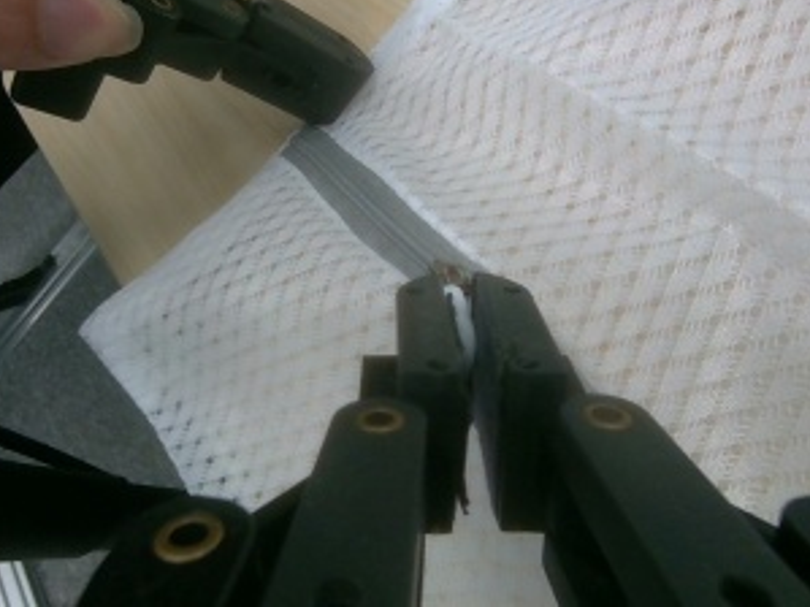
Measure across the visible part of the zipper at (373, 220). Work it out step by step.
Actual size ~ 1.7 cm
Edge pixels: (358, 238), (397, 193)
Size in pixels = sqrt((397 - 358)**2 + (238 - 193)**2) = 60 px
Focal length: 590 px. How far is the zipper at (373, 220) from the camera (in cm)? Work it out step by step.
Depth = focal length * actual size / size in pixels = 590 * 1.7 / 60 = 16.7 cm
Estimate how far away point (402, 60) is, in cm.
18.4
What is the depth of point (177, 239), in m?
0.209
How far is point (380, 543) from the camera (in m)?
0.051
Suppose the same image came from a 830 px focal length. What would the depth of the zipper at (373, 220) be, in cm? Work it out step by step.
Depth = focal length * actual size / size in pixels = 830 * 1.7 / 60 = 23.5 cm
